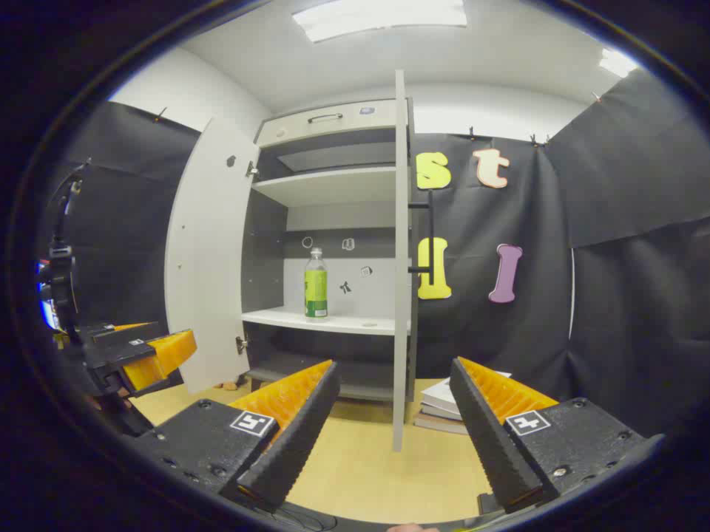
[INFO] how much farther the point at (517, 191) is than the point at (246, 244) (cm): 23.1
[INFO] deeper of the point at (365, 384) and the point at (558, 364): point at (558, 364)
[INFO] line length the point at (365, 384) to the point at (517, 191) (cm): 115.6
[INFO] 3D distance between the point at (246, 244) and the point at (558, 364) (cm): 145.1
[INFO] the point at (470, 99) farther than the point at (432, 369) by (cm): 17.4
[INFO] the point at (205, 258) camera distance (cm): 51.3
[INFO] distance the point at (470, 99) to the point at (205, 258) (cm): 183.3
